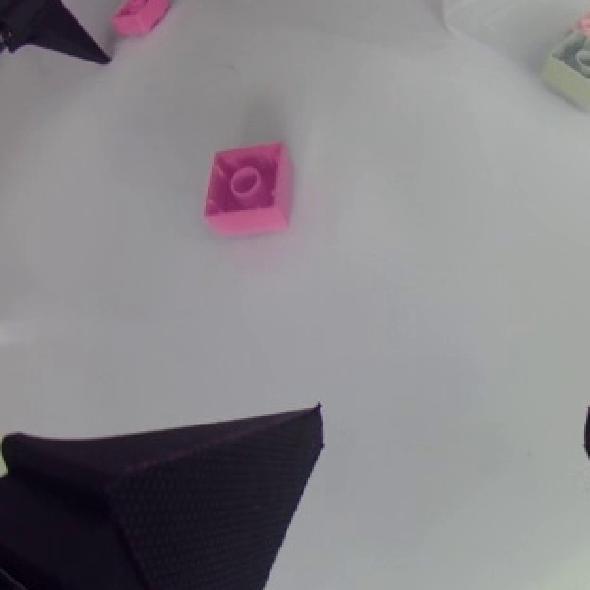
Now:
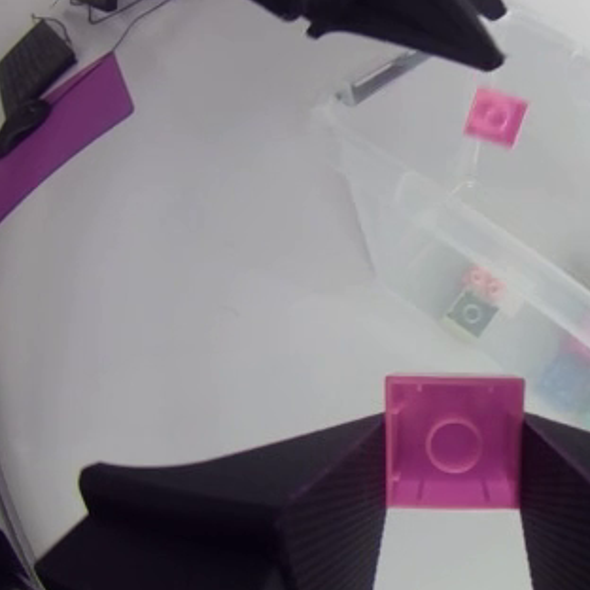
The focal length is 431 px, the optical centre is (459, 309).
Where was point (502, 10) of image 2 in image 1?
out of view
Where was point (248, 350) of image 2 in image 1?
[243, 106]
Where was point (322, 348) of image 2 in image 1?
[356, 97]
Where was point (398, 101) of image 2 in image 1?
out of view
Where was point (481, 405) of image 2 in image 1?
moved
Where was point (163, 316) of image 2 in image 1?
[137, 89]
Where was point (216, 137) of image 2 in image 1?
out of view
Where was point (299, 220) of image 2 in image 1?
out of view
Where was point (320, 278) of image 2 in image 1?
[362, 25]
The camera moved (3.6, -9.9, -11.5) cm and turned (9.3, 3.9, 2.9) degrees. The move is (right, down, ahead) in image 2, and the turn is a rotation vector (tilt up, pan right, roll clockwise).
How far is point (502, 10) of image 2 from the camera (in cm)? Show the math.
Match in image 1: out of view, so can't triangulate
Depth ≈ 19.6 cm
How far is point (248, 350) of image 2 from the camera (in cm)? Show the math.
Match in image 1: (243, 106)
Lens distortion: too large to triangulate
Depth ≈ 30.3 cm
